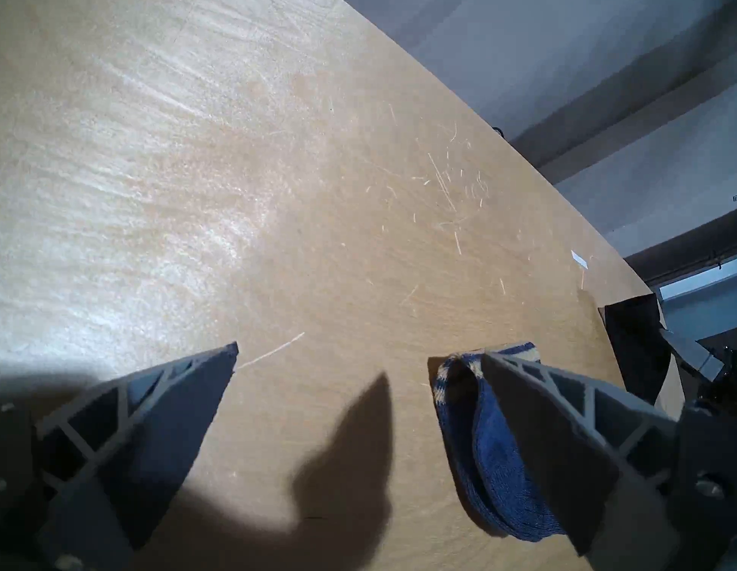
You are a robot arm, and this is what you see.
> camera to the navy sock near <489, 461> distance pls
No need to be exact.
0.16m
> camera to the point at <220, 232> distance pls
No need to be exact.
0.13m
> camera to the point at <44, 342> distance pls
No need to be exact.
0.09m
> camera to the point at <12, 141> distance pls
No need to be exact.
0.09m
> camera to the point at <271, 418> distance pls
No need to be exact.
0.12m
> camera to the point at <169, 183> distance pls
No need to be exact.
0.13m
